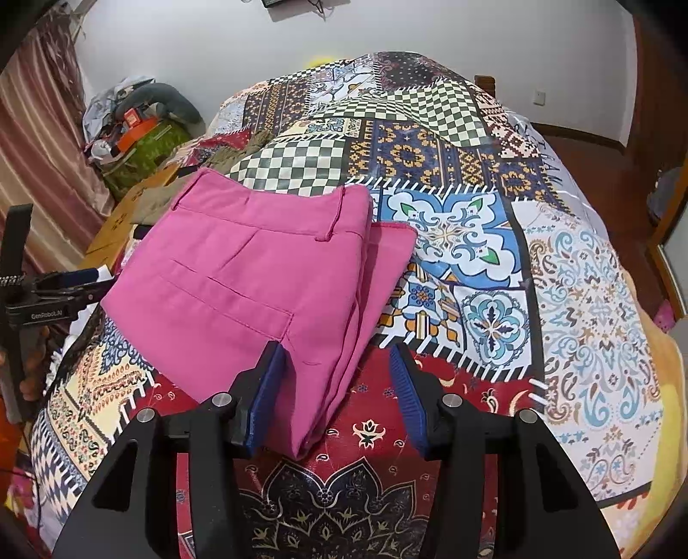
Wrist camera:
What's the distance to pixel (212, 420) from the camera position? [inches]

2.5 inches

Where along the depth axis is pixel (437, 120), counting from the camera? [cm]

34.8 centimetres

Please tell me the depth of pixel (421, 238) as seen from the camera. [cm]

22.6 centimetres

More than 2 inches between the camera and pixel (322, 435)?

yes

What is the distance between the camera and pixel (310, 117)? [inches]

13.0 inches

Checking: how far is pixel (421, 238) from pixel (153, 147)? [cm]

166.6 centimetres

